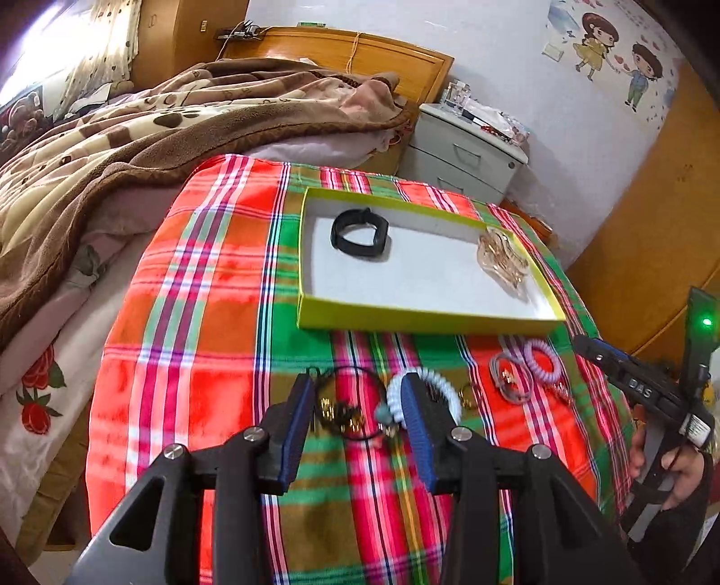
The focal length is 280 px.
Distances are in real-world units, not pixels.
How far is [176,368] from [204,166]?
0.943ft

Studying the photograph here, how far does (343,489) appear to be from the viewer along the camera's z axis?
13.6 centimetres

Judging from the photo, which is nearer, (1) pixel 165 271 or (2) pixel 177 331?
(2) pixel 177 331

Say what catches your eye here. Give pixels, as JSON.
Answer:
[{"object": "lilac coil tie", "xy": [542, 360]}, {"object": "black band", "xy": [360, 233]}, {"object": "brown blanket", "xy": [135, 135]}, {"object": "clear amber bracelet", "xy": [502, 259]}, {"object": "pale blue coil tie", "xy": [443, 387]}, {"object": "grey tie", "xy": [511, 383]}]

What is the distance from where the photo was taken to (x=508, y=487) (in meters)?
0.062

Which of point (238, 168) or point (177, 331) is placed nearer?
point (177, 331)

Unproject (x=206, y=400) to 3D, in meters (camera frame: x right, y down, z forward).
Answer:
(-0.090, 0.055, 0.143)

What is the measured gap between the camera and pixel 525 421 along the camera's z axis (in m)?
0.191

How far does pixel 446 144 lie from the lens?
2.544ft

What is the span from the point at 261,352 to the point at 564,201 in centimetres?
149.1

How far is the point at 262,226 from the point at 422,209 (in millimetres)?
175

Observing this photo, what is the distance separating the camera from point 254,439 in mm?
72

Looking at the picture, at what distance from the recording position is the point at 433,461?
6.9 cm

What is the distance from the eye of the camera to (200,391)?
14.4 centimetres

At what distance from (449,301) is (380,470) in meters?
0.162

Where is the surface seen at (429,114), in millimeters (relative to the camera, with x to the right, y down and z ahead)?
(242, -639, 721)

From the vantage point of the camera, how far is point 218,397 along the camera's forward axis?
0.479ft

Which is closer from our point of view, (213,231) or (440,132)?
(213,231)
